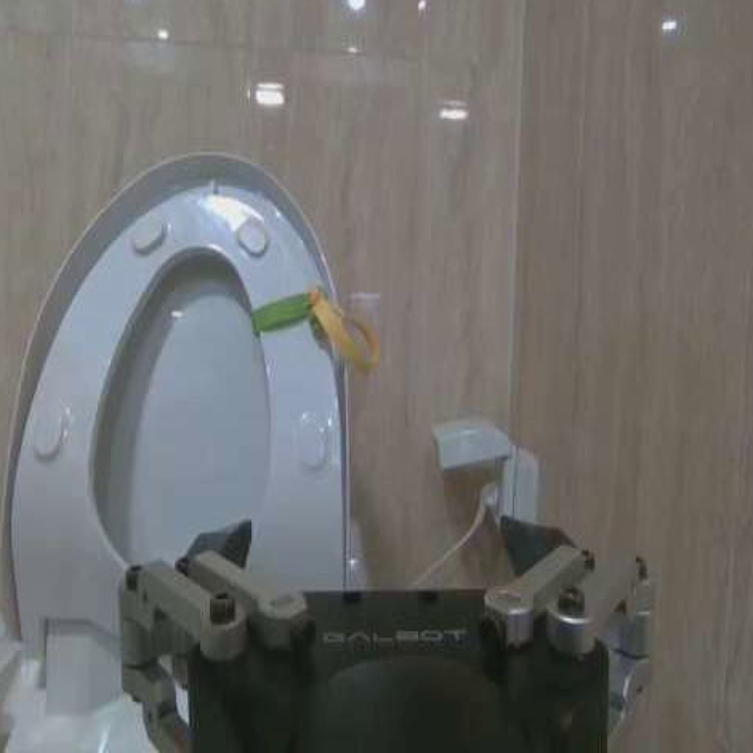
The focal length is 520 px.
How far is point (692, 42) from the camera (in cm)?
45.8
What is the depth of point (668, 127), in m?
0.49
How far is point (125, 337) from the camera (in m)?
0.62
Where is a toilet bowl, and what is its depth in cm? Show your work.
Position in the image: (170, 423)
Opposite edges: (11, 440), (344, 429)
Size in the image = √((344 - 11)² + (440 - 429)²) = 333 px
Actual size ≈ 38.1 cm
Depth = focal length · actual size / size in the image = 520 · 38.1 / 333 = 59.5 cm
